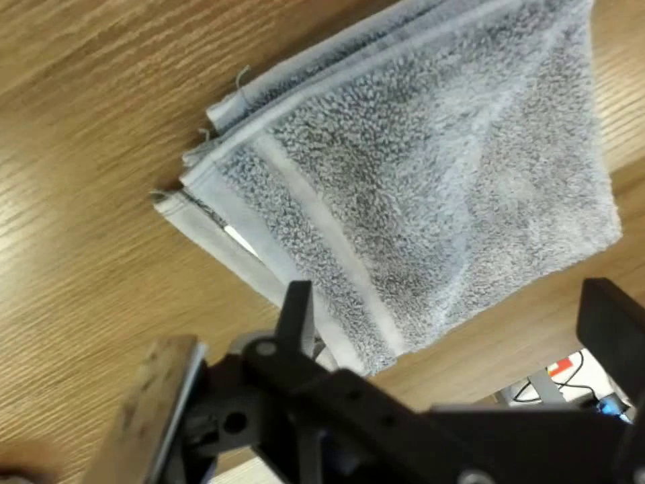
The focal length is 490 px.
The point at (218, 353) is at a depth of twenty-seven centimetres.
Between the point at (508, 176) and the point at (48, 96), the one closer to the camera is the point at (48, 96).
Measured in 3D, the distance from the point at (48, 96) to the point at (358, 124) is eleven centimetres.
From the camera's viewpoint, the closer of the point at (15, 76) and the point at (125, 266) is the point at (15, 76).
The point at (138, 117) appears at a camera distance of eighteen centimetres.
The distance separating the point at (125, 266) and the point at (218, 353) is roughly seven centimetres.
